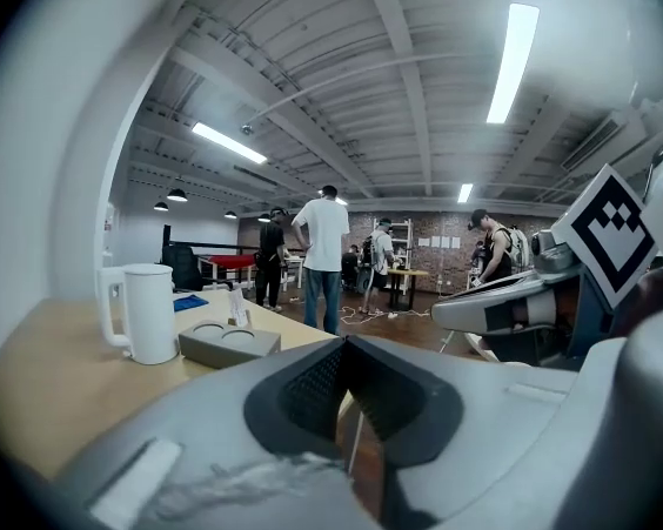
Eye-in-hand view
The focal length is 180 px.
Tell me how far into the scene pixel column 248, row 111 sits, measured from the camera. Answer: 192 cm.
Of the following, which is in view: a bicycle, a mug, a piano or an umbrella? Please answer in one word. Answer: Mug
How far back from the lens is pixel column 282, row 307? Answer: 295 cm.
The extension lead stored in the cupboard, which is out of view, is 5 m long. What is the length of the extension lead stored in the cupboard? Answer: The extension lead is 5 m long.
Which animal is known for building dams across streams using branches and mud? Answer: The beaver
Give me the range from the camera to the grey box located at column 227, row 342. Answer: 37 cm.
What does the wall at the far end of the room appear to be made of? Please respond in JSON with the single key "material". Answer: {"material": "brick"}
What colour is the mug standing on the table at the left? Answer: White
